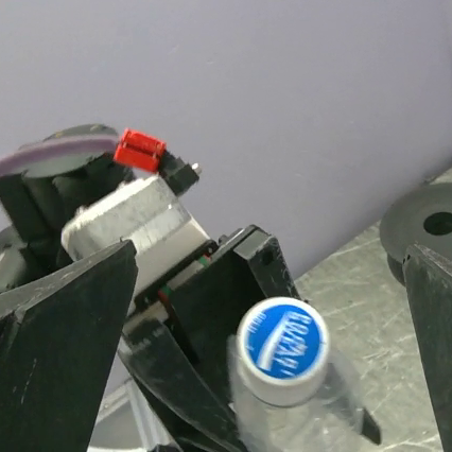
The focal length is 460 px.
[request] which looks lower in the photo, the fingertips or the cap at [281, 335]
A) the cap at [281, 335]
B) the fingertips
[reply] A
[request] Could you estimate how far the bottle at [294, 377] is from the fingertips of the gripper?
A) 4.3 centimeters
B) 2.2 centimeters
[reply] A
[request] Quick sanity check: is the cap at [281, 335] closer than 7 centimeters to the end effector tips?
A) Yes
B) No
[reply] A
